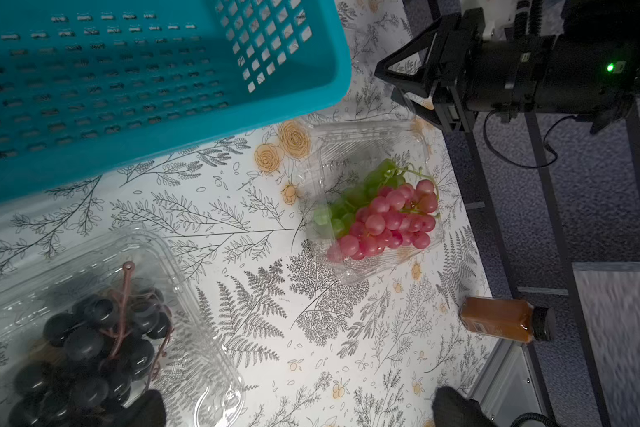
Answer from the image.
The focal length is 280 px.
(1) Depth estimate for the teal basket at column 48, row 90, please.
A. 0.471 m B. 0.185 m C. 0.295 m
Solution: B
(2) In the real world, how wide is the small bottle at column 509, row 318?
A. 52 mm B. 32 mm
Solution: A
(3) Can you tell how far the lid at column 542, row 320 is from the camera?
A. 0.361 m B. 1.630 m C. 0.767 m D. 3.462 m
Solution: A
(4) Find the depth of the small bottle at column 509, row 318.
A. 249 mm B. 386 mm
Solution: B
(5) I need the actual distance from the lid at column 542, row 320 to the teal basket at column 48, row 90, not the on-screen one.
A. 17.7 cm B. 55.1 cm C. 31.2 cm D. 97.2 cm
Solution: B
